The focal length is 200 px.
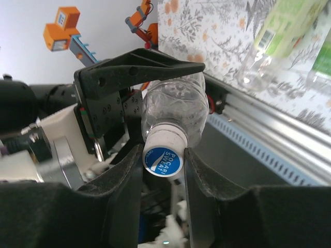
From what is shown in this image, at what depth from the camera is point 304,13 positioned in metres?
0.259

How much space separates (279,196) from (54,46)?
2.386ft

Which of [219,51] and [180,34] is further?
[180,34]

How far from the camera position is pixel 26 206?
3.2 cm

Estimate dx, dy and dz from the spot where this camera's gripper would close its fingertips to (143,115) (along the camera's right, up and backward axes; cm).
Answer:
(-1.8, 2.6, -3.2)

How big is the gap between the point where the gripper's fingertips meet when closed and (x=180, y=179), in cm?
77.2

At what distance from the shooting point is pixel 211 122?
576mm

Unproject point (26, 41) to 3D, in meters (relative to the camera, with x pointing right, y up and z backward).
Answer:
(-0.398, 0.235, -0.575)

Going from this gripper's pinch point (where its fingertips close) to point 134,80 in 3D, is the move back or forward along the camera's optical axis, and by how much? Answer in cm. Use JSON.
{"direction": "forward", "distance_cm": 3.2}

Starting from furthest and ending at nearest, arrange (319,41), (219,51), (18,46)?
(18,46) > (219,51) > (319,41)

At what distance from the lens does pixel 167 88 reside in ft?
0.582

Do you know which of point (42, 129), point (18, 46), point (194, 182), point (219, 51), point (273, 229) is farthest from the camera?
point (18, 46)

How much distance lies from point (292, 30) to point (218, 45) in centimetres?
20.8

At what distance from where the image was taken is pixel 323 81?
0.258 metres

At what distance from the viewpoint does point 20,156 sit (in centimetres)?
12.4

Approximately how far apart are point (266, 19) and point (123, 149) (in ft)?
0.889

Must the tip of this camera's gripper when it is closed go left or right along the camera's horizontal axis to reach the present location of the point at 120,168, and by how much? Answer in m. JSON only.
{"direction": "left", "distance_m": 0.020}

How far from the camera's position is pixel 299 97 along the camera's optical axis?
1.117 feet

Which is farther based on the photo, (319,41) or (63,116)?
(319,41)

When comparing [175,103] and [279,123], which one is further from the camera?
[279,123]

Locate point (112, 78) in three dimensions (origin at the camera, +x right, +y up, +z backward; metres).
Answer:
(-0.044, 0.037, -0.166)

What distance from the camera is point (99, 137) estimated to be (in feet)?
0.599

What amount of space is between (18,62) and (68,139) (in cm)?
58.7

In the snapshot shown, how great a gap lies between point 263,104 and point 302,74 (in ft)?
0.311

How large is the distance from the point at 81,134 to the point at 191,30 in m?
0.462

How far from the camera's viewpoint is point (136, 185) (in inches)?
3.43

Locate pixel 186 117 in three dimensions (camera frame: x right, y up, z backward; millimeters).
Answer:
(16, 5, -169)
